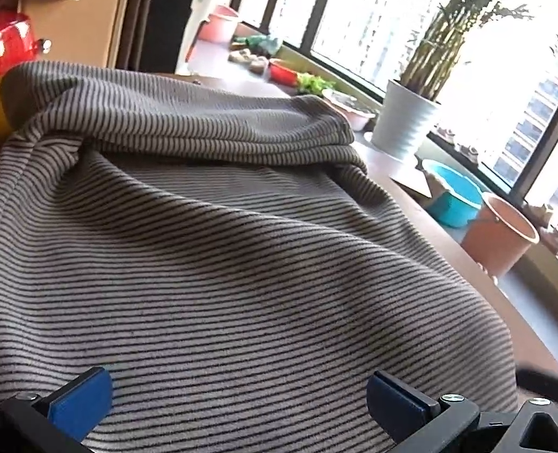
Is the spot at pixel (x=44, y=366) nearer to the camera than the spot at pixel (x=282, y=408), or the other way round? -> the spot at pixel (x=44, y=366)
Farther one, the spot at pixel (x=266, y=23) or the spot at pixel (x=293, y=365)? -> the spot at pixel (x=266, y=23)
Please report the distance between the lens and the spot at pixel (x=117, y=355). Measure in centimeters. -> 14.4 cm
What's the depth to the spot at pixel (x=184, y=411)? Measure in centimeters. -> 13.7 cm
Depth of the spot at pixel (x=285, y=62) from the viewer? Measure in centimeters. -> 298.1 cm
